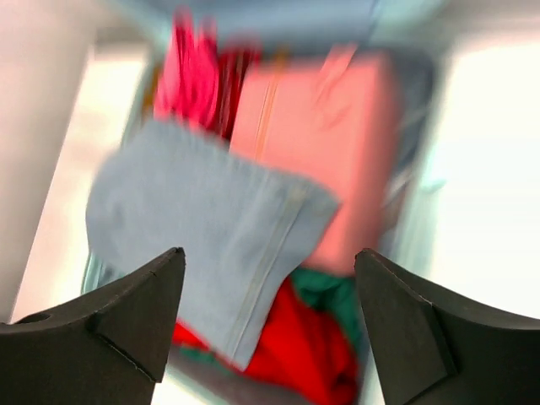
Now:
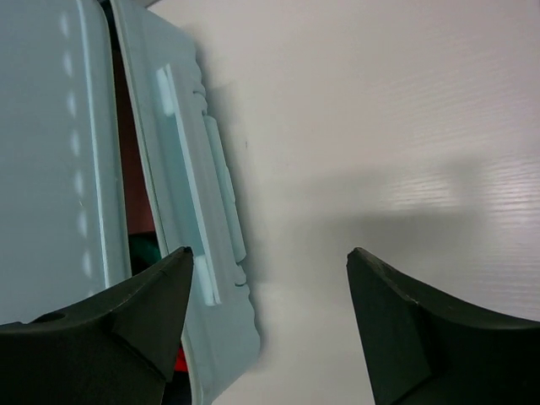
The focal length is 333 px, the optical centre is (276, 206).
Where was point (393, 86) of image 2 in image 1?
out of view
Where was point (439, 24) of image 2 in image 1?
out of view
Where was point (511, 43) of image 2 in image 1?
out of view
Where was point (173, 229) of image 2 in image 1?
hidden
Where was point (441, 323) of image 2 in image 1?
on the gripper
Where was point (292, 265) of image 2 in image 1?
hidden
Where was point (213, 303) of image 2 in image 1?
hidden
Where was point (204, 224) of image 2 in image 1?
hidden
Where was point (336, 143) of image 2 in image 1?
out of view
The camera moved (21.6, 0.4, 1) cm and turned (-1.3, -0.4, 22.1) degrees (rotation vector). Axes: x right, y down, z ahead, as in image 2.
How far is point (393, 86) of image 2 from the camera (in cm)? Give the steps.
Match in image 1: out of view, so can't triangulate
Depth ~ 28.5 cm
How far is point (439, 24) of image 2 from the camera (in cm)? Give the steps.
Match in image 1: out of view, so can't triangulate
Depth ~ 26.6 cm
